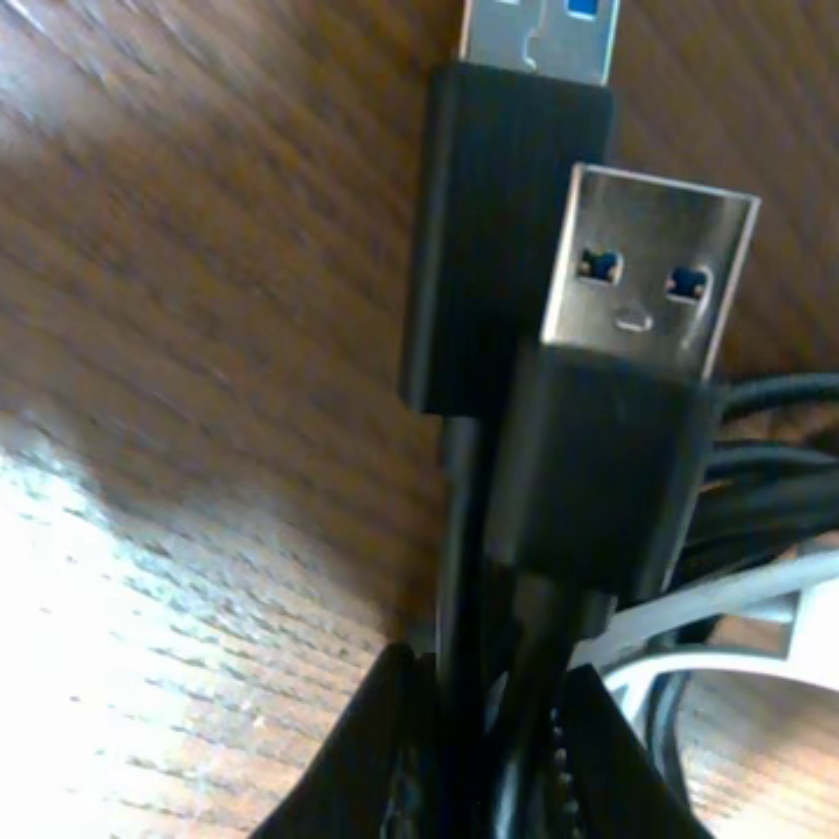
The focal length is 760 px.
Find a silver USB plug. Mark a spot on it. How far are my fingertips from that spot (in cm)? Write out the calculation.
Where the fingertips would meet: pixel (478, 689), depth ≈ 9.5 cm
Silver USB plug: pixel (653, 243), depth ≈ 5.5 cm
Forward = object depth - fingertip depth = 5.5 - 9.5 = -4.0 cm
Right of the fingertips ≈ 1.3 cm
Down from the fingertips ≈ -4.7 cm
Total distance = √(forward² + right² + down²) = √((-4.0)² + 1.3² + (-4.7)²) = 6.3 cm
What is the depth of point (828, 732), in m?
0.14
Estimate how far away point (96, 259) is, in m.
0.06
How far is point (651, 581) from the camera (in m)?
0.06
